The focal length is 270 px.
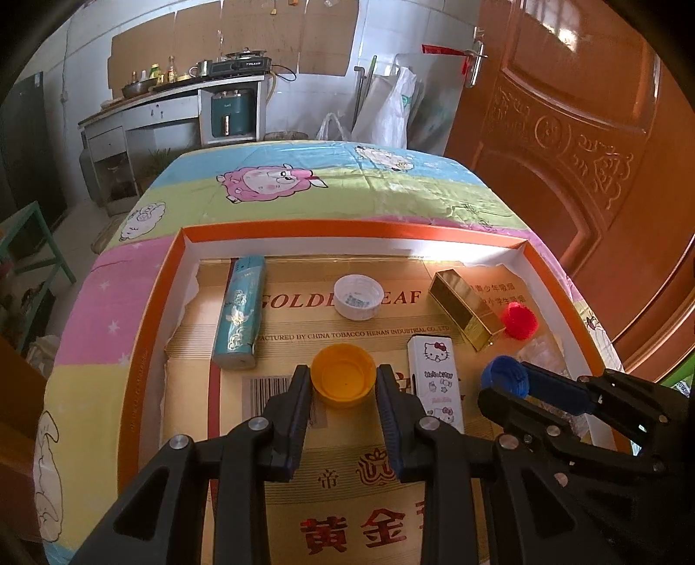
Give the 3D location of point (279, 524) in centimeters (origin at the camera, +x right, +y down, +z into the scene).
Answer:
(-2.9, 9.8, 8.6)

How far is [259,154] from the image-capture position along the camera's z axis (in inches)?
13.50

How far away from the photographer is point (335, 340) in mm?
150

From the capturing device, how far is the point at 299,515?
0.090 m

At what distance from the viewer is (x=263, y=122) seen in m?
1.251

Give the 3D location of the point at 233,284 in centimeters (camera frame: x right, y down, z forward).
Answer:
(-6.9, -1.2, 15.4)

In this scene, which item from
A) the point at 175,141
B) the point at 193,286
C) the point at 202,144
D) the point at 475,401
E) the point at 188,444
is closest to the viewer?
the point at 188,444

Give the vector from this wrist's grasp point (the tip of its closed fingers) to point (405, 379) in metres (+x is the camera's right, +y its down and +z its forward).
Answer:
(0.033, 0.006, 0.008)

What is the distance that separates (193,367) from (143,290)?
8.8 centimetres

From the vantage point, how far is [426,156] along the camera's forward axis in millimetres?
436

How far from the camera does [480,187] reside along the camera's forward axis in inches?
14.86

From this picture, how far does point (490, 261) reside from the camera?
0.720 ft

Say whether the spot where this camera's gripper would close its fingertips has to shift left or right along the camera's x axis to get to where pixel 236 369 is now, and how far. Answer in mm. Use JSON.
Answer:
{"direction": "left", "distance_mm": 56}

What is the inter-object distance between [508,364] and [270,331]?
14.0 cm

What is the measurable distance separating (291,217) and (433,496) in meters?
0.235

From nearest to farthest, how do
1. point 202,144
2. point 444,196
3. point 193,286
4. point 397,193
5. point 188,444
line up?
point 188,444 → point 193,286 → point 397,193 → point 444,196 → point 202,144

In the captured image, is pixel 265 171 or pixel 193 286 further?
pixel 265 171

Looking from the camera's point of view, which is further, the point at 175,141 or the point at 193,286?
the point at 175,141

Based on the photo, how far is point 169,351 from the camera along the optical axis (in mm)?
126

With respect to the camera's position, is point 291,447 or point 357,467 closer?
point 291,447

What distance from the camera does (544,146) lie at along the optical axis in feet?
1.402

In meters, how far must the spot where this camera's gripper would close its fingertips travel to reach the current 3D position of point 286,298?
0.065

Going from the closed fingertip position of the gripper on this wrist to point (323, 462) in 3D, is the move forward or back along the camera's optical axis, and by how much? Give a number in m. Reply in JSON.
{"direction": "back", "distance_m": 0.024}

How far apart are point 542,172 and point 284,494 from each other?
2.447 feet

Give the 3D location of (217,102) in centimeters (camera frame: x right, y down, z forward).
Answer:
(-70.3, -110.9, 102.7)

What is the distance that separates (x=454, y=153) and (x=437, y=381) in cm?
93.4

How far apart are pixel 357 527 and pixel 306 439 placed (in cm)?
5.1
